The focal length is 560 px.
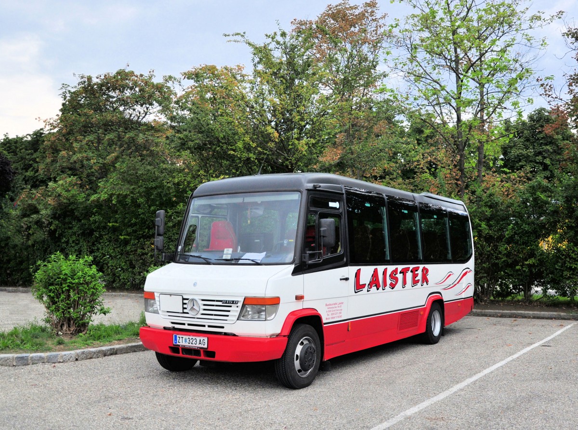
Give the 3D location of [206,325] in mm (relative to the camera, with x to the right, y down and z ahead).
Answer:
(-1021, 1369, 6953)

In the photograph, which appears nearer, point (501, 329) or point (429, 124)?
point (501, 329)

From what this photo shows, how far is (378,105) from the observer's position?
22438mm

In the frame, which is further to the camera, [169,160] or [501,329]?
[169,160]

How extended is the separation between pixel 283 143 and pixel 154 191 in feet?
15.9

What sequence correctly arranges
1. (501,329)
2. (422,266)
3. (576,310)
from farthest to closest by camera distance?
(576,310) → (501,329) → (422,266)

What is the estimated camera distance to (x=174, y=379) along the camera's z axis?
7527 millimetres

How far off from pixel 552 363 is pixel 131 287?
54.7ft

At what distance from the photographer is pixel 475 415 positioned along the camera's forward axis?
5.79 metres

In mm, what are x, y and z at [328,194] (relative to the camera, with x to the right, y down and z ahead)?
(564, -301, 8031)

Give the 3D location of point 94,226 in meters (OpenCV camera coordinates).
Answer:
(-7.79, 0.47, 22.41)

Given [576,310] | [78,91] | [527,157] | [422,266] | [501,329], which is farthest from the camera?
[527,157]

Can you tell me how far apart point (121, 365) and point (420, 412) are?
15.4ft

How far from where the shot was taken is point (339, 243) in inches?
316

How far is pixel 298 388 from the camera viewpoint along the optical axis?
700cm

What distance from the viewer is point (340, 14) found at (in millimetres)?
27688

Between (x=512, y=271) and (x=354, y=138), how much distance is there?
37.9ft

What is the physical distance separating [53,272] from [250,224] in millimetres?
4439

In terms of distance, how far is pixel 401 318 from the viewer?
980 centimetres

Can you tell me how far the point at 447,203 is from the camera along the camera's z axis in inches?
494

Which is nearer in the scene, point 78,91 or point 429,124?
point 429,124

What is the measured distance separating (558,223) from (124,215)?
14.9 meters

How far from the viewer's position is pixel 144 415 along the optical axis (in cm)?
580
